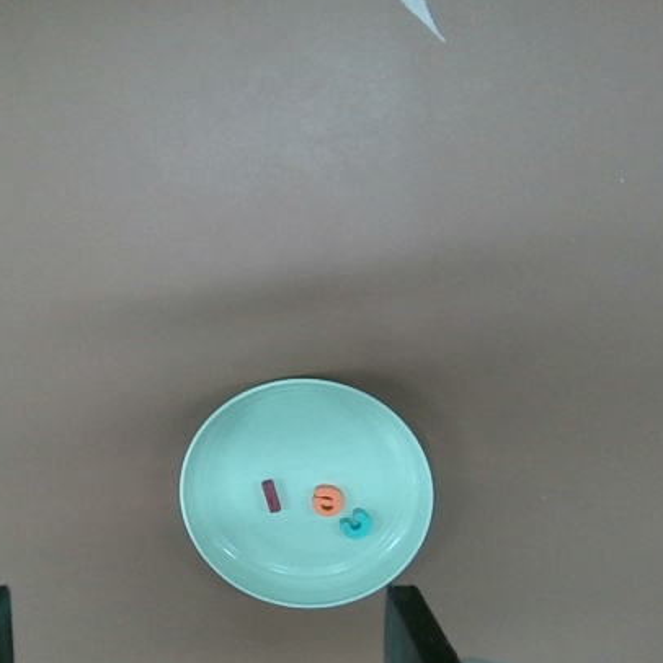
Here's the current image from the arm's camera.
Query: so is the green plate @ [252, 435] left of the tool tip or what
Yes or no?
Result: no
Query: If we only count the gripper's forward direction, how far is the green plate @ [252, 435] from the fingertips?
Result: The green plate @ [252, 435]: 13.5 inches.
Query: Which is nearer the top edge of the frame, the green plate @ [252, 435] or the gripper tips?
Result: The green plate @ [252, 435] is closer to the top edge than the gripper tips.
